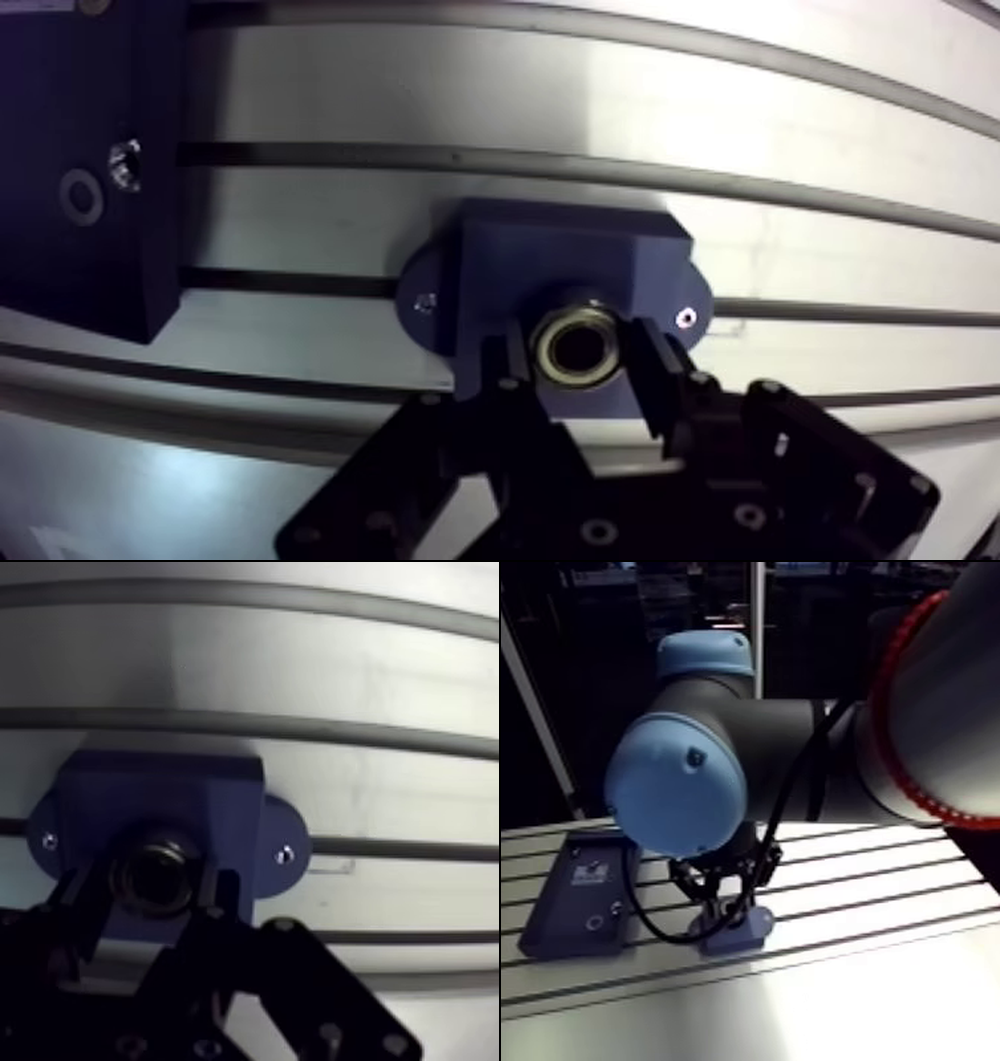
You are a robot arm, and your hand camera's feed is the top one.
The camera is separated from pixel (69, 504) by ten inches.
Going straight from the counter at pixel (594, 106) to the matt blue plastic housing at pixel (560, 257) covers two inches.
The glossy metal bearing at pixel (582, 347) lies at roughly seven inches from the camera.
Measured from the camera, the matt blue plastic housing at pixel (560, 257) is seven inches away.
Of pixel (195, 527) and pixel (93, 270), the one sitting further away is pixel (195, 527).
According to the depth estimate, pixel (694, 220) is eight inches from the camera.
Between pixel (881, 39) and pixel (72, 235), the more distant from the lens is pixel (72, 235).
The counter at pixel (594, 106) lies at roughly seven inches from the camera.
